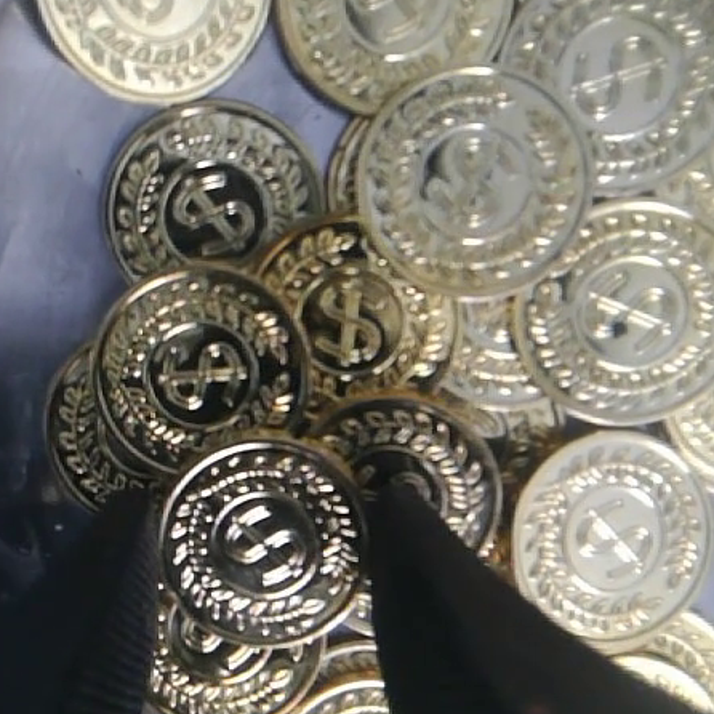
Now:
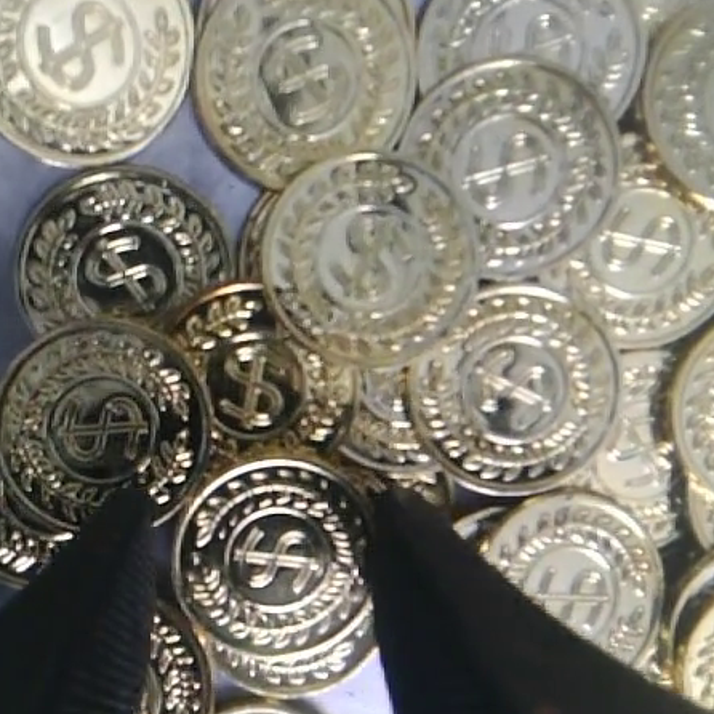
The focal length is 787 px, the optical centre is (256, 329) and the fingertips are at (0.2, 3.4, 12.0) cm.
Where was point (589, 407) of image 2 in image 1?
[713, 328]
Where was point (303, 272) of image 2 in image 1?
[401, 200]
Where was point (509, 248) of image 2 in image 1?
[623, 162]
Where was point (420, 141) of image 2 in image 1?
[521, 51]
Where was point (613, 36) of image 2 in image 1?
out of view
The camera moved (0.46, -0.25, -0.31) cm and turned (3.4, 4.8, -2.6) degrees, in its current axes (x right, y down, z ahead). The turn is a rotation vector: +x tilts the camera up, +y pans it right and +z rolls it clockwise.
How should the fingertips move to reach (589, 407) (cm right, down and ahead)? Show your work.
Same point in image 1: (713, 328)
Lens distortion: small
Without the rotation = (713, 328) rotated by (-3.4, -4.8, 2.6) degrees = (628, 392)
Parallax in x = 628 - 589 = 39 px
Pixels from centre = 628 - 256 = 372 px
Depth = (focal length * move right - pixels from centre * move ahead) / parallax = (787 * 0.46 - 372 * (-0.31)) / 39 = (362.02 - (-115.32)) / 39 = 477.34 / 39 = 12.2 cm
Right of the camera = (x - centre x) * depth / focal length = (589 - 256) * 12.2 / 787 = 5.2 cm
Down from the camera = (y - centre y) * depth / focal length = (407 - 329) * 12.2 / 787 = 1.2 cm
Offset = (right, down, depth) - fingertips = (5.2, 1.2, 12.2) - (0.2, 3.4, 12.0) = (5.0, -2.2, 0.2) cm
Between the fingers? no
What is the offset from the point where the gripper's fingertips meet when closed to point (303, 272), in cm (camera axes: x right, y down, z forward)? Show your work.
Same point in image 1: (401, 200)
Lens distortion: small
Without the rotation = (401, 200) rotated by (-3.4, -4.8, 2.6) degrees = (337, 254)
Parallax in x = 337 - 303 = 34 px
Pixels from centre = 337 - 256 = 81 px
Depth = (focal length * move right - pixels from centre * move ahead) / parallax = (787 * 0.46 - 81 * (-0.31)) / 34 = (362.02 - (-25.11)) / 34 = 387.13 / 34 = 11.4 cm
Right of the camera = (x - centre x) * depth / focal length = (303 - 256) * 11.4 / 787 = 0.7 cm
Down from the camera = (y - centre y) * depth / focal length = (272 - 329) * 11.4 / 787 = -0.8 cm
Offset = (right, down, depth) - fingertips = (0.7, -0.8, 11.4) - (0.2, 3.4, 12.0) = (0.5, -4.2, -0.6) cm
Between the fingers? no
